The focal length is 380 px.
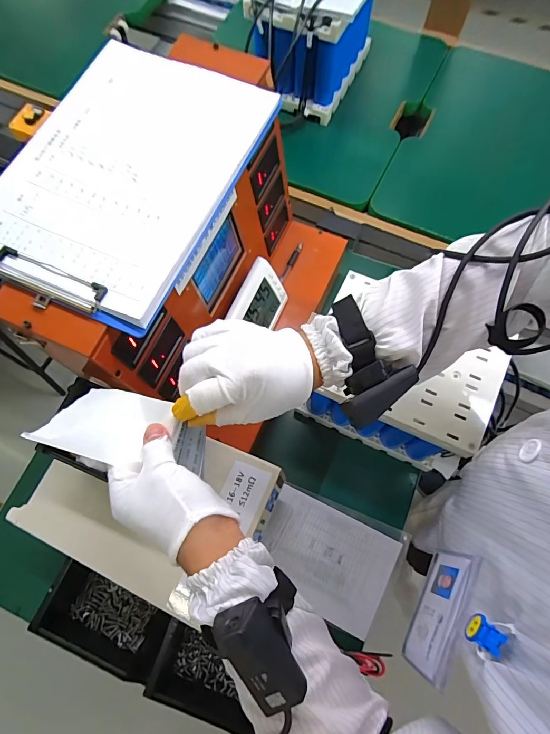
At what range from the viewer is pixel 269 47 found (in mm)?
761

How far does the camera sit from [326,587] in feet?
1.73

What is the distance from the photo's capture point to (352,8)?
2.548ft

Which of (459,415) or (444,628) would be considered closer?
(444,628)

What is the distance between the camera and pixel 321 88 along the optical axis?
2.720 feet

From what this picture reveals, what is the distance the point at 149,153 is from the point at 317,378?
0.964 ft

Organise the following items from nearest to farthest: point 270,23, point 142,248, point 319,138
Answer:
point 142,248 → point 270,23 → point 319,138

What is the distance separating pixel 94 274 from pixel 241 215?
12.85 inches

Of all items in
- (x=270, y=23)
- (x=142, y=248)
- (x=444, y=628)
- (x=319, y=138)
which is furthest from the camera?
(x=319, y=138)

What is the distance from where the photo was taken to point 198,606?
9.56 inches

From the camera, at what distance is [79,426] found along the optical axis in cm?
32.5

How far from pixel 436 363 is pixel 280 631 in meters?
0.26

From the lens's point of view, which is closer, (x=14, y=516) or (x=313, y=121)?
(x=14, y=516)

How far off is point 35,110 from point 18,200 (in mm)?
627

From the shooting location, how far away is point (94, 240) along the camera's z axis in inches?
14.88

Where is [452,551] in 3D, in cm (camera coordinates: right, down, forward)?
(15.5, 16.5, 31.4)

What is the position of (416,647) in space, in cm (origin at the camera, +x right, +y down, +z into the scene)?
(11.5, 23.0, 28.0)

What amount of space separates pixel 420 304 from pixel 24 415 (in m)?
1.48

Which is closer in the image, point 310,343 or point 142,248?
point 310,343

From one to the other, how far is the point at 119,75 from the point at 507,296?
0.47 meters

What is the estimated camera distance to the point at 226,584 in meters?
0.24

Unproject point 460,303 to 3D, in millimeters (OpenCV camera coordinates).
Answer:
(154, -48, 329)

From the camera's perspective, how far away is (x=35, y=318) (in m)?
0.35
